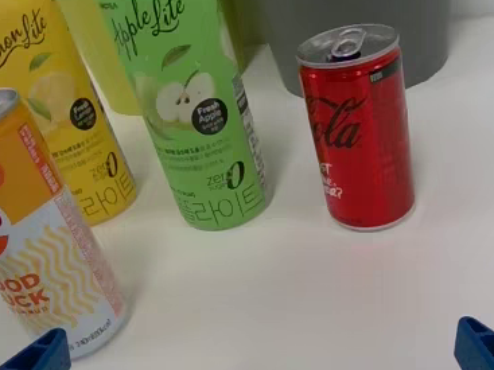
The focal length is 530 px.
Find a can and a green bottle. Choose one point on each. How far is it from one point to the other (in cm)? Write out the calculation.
Can: pixel (353, 93), depth ≈ 25.3 cm
Green bottle: pixel (160, 3), depth ≈ 26.1 cm
Difference in the image plane ≈ 10.5 cm
Depth difference = 26.1 - 25.3 = 0.8 cm
Distance = √(difference in the image plane² + depth difference²) = √(10.5² + 0.8²) = 10.5 cm
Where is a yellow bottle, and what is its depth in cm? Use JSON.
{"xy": [6, 24], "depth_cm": 30.1}
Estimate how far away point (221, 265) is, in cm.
30.8
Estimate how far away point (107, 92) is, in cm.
52.7
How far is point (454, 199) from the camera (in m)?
0.309
